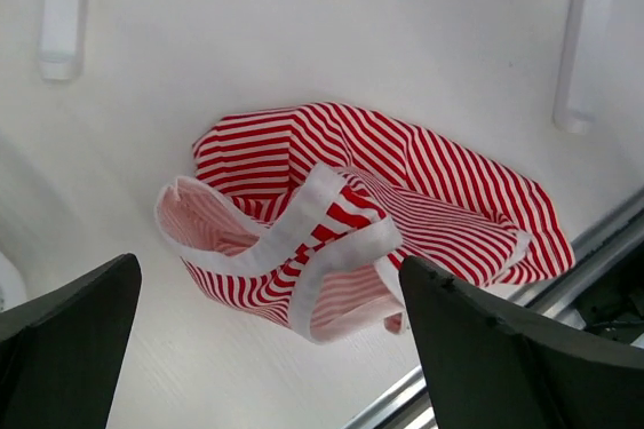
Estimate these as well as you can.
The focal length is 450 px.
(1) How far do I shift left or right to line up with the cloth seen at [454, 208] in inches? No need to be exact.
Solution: 6 inches to the right
